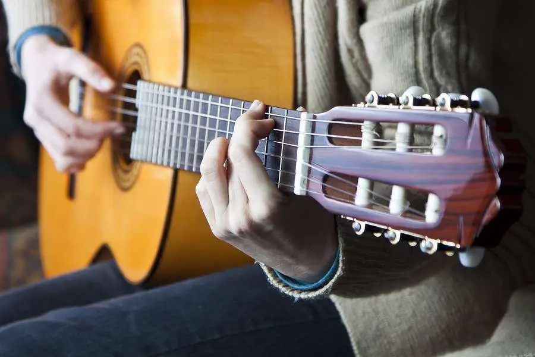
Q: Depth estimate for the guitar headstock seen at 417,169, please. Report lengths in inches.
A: 20.8
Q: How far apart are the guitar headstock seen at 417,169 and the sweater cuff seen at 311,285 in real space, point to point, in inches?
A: 6.1
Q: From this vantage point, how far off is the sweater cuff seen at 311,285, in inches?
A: 25.4
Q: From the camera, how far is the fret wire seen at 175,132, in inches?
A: 28.9
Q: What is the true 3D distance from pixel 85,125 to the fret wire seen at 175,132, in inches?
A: 5.3
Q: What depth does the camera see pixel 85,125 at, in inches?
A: 32.6
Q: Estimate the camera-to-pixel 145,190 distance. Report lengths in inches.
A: 31.9
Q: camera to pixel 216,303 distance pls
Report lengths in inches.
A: 28.4
